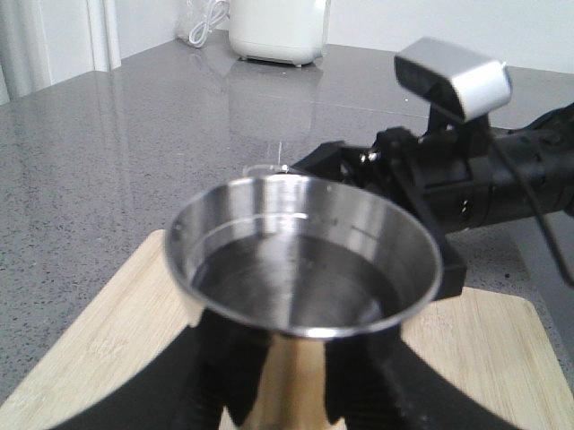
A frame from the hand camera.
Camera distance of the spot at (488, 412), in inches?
2.5in
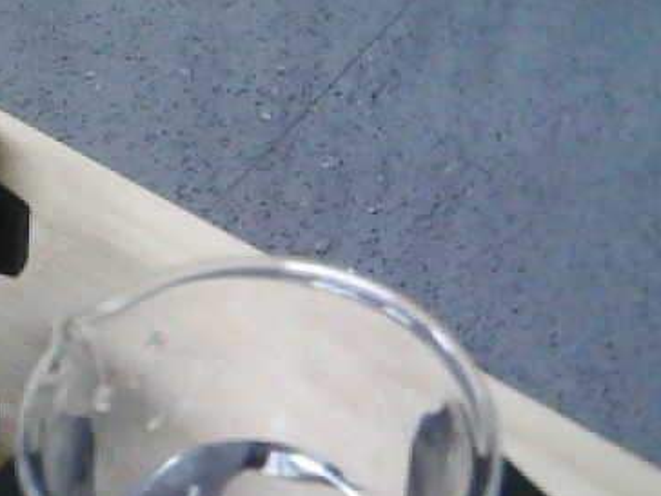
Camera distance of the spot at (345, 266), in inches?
13.7in
